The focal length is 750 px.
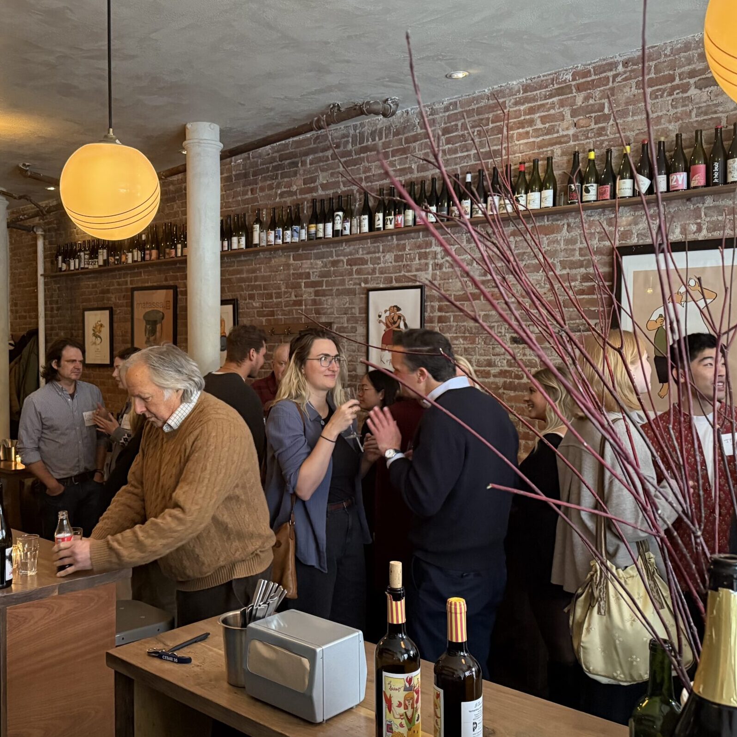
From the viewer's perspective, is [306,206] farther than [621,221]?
Yes

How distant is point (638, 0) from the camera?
135 inches

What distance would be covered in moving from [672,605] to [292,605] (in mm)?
2265

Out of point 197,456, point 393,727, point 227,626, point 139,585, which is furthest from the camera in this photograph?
point 139,585

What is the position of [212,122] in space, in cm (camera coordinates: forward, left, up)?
(543, 114, 179)

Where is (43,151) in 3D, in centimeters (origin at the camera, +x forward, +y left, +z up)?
(632, 275, 184)

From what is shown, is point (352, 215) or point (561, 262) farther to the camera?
point (352, 215)

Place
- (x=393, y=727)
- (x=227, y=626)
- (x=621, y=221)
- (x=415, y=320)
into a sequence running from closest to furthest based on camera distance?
(x=393, y=727) → (x=227, y=626) → (x=621, y=221) → (x=415, y=320)

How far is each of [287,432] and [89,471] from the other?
268 centimetres

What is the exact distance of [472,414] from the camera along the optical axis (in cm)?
263

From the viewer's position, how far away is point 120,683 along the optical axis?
1.86 meters

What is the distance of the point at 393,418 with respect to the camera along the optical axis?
3.08m

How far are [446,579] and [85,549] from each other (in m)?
1.24

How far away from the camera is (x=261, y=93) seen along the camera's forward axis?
4.78 m

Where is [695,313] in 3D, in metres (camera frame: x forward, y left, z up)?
(3.72, -1.63, 0.27)

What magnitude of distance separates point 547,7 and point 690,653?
302 centimetres

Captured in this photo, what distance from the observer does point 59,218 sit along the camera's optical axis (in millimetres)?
8228

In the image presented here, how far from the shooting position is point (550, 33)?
12.5ft

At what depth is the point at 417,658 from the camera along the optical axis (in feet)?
4.33

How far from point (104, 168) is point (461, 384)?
65.5 inches

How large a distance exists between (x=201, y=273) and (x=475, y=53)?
2486mm

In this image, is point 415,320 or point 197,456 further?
point 415,320

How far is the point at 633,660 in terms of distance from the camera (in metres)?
2.15
